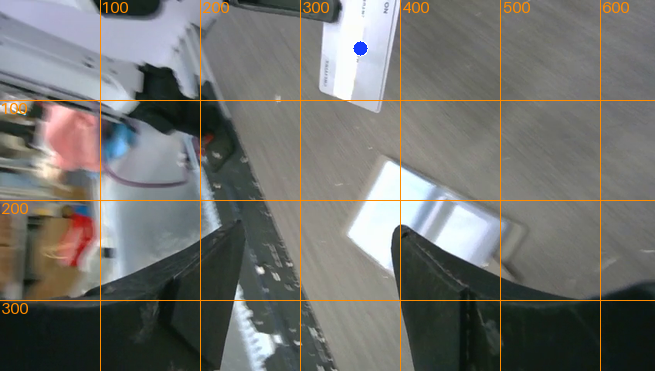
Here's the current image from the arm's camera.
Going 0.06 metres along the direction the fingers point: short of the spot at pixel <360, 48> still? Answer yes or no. Yes.
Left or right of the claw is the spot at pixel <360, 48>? Right.
